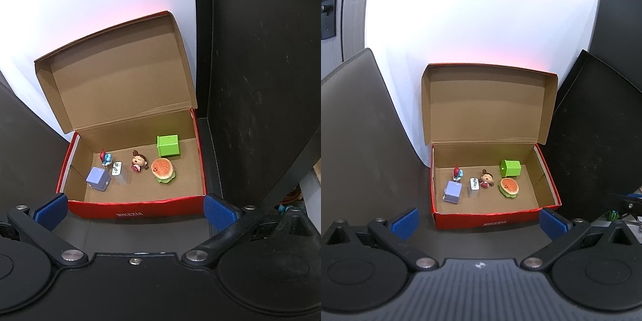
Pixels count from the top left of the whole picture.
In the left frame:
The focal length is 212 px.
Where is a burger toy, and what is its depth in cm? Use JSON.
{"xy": [163, 169], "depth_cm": 46.7}
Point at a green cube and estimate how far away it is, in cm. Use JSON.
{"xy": [167, 145], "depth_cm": 48.0}
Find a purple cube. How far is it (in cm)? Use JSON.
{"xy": [99, 178], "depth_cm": 49.0}
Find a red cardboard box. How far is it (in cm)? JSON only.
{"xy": [134, 213], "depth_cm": 40.5}
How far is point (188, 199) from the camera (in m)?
0.34
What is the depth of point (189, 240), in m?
0.38
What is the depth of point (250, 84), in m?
0.24
